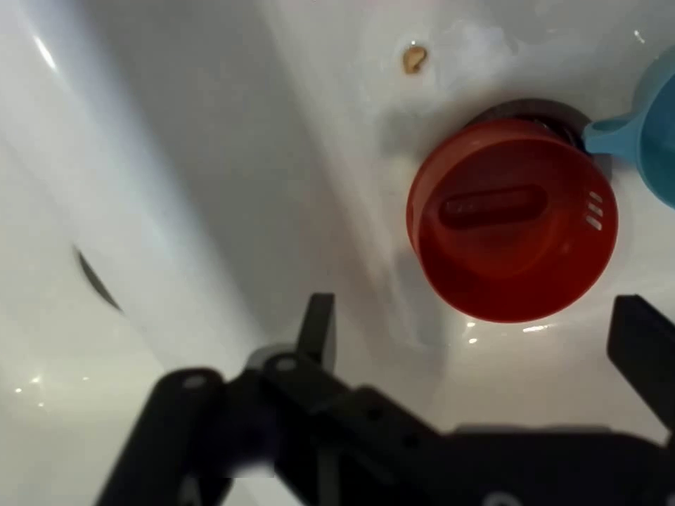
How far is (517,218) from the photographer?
34.5cm

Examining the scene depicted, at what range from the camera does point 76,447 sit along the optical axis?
50.7 cm

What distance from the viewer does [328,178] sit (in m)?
0.34

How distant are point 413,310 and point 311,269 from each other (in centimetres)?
13.0

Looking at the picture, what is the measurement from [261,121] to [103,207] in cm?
10.1

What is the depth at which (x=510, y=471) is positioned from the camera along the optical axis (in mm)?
78

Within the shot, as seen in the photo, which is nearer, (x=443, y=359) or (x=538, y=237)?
(x=538, y=237)

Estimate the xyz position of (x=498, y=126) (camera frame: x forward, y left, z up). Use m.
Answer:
(0.299, -0.095, 0.075)

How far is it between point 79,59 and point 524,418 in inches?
13.09

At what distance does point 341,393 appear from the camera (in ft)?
0.32

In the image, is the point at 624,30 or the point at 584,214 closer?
the point at 624,30

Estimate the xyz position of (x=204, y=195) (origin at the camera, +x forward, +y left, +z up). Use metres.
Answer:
(0.225, 0.056, 0.025)

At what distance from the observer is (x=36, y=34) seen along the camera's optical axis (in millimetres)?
177

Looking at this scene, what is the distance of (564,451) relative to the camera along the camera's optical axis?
0.09 metres

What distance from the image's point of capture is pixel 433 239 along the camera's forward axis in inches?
14.01

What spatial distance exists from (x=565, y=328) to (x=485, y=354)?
6.5 cm

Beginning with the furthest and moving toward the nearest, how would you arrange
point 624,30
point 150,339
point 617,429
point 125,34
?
1. point 617,429
2. point 624,30
3. point 150,339
4. point 125,34

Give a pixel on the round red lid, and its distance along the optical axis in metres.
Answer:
[512,232], 0.350 metres
